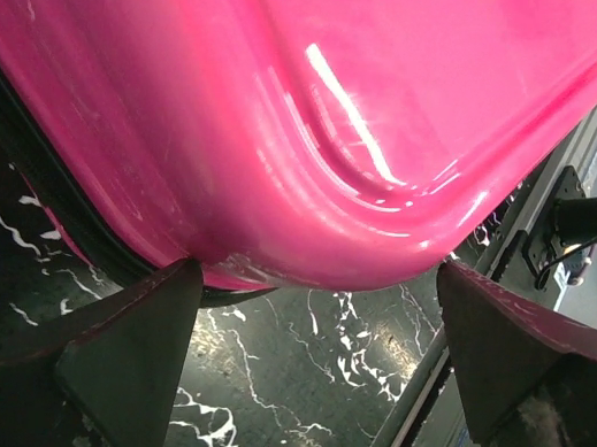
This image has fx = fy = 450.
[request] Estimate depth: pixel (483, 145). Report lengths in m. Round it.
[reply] ~0.14 m
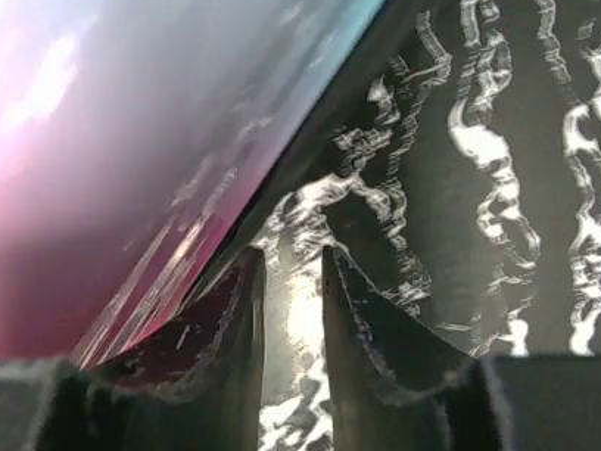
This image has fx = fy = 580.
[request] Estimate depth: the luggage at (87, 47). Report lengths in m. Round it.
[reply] ~0.25 m
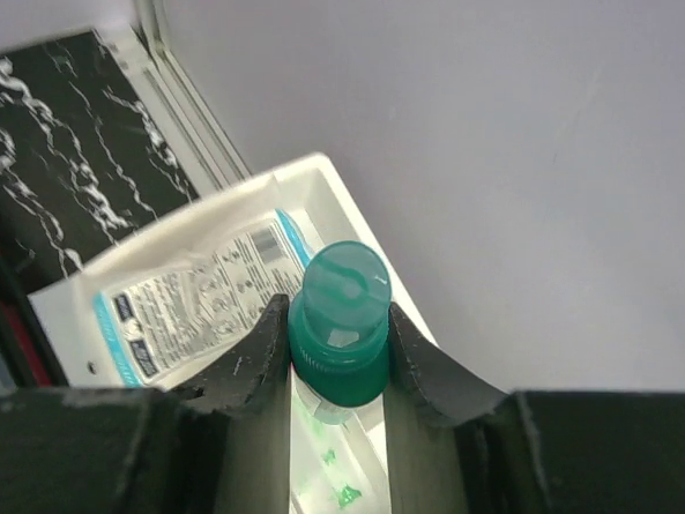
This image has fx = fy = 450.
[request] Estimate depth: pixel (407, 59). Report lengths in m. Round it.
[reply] ~0.26 m
